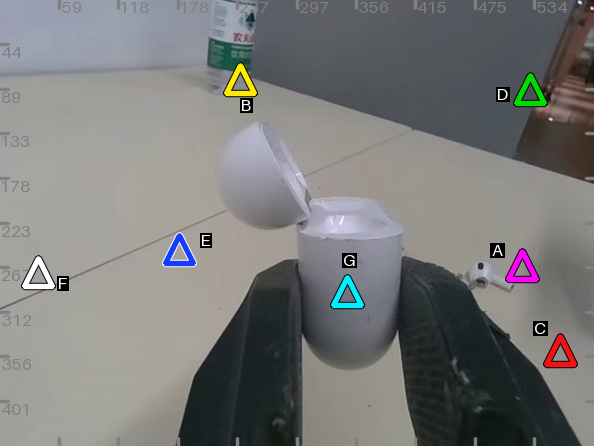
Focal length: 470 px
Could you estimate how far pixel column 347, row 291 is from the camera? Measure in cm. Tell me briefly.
Around 8.1 centimeters.
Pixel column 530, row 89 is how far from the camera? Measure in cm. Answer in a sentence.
That's 77.4 centimeters.
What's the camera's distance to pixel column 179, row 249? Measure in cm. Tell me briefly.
29.4 centimeters, roughly.
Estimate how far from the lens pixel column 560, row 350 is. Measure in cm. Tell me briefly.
26.0 centimeters or so.
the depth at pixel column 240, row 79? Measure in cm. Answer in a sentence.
I'd estimate 68.5 centimeters.
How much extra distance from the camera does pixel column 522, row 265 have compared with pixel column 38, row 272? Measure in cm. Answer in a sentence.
Pixel column 522, row 265 sits 9.2 centimeters further back.
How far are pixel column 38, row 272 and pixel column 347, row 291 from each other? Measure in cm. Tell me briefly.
Somewhere around 22.7 centimeters.
